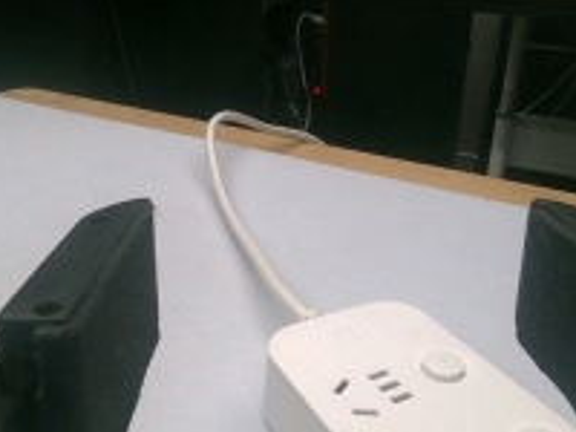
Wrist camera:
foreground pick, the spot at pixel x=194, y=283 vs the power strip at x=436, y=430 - the power strip at x=436, y=430
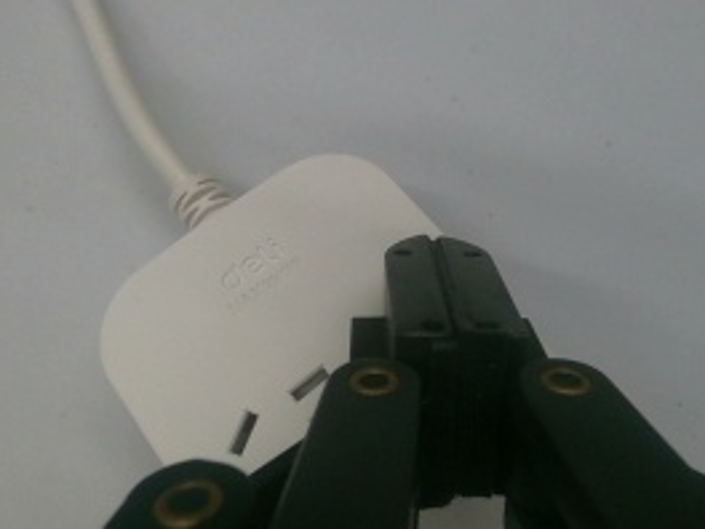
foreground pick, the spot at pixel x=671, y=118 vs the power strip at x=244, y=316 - the power strip at x=244, y=316
